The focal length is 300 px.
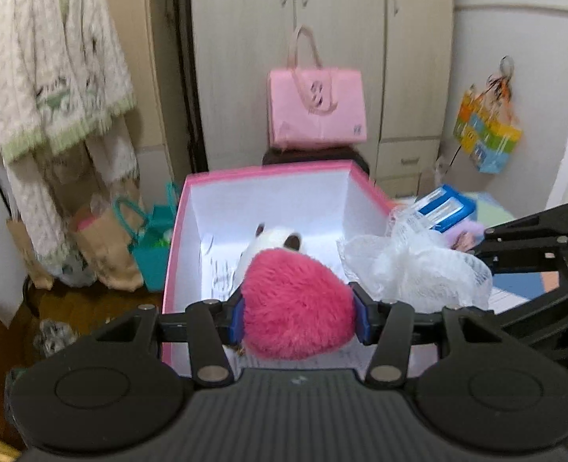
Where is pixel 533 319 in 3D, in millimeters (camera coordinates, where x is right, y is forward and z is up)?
(100, 83, -37)

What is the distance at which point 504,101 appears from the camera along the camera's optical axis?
2.404 feet

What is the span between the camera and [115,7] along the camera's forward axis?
2.341ft

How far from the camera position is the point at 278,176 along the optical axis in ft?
1.15

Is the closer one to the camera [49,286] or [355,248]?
[355,248]

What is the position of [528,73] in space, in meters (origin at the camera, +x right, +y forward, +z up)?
(0.802, 0.609, 0.511)

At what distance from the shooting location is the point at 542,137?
0.63m

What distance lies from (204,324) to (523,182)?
109.0 centimetres

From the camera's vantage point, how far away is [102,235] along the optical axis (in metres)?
0.87

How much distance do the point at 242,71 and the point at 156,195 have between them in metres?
0.66

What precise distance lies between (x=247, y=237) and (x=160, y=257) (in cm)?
61.6

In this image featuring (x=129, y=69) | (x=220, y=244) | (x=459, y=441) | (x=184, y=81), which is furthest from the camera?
(x=184, y=81)

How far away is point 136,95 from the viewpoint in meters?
0.95

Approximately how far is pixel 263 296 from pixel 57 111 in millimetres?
818

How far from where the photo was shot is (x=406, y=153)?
121.9cm

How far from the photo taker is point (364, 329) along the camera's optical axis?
0.361 feet

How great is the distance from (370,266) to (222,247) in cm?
27.3

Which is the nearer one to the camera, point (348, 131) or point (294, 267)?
point (294, 267)

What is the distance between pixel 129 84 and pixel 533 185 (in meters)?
1.42

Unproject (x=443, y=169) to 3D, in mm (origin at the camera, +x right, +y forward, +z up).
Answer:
(742, 1214, 281)

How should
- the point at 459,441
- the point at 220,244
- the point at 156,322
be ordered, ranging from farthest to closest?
the point at 220,244 > the point at 156,322 > the point at 459,441

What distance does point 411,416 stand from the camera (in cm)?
4.3

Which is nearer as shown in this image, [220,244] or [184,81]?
[220,244]
